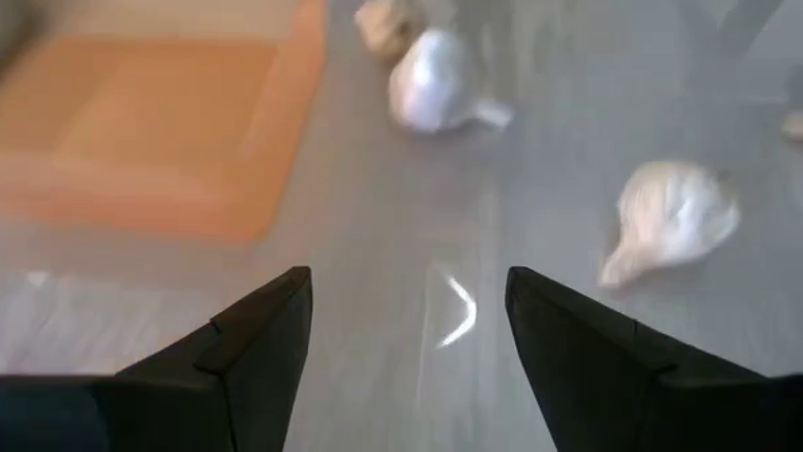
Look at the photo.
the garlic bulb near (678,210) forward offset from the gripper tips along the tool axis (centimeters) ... 6.9
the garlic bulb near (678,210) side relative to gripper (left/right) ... right
